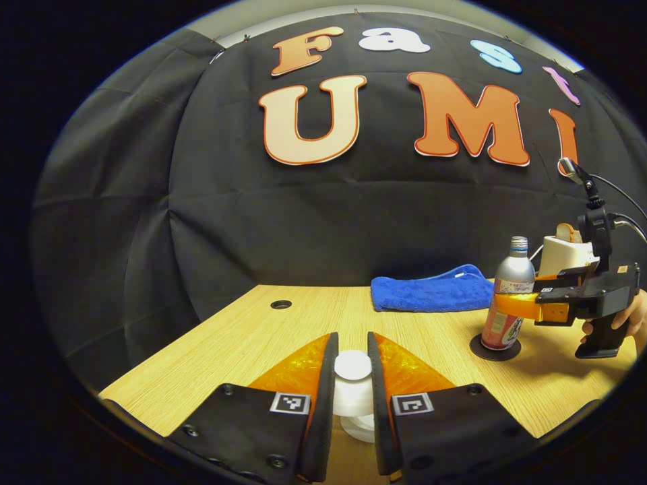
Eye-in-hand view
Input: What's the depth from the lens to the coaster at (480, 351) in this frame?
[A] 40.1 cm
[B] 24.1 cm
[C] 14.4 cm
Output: B
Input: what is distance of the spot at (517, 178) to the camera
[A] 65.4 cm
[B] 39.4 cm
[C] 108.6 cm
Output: B
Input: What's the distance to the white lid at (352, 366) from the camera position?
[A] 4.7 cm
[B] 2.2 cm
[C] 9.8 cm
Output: C
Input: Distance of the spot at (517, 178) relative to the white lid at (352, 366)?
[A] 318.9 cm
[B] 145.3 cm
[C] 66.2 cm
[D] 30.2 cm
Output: C
